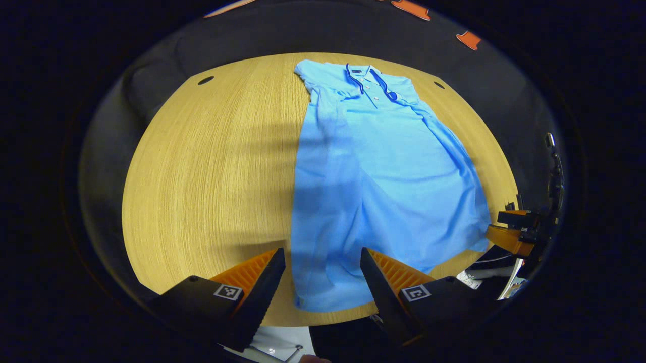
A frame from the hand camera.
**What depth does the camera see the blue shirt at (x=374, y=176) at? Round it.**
Around 20cm

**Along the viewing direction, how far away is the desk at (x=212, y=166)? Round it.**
Around 19cm

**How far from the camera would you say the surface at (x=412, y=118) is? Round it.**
Around 26cm

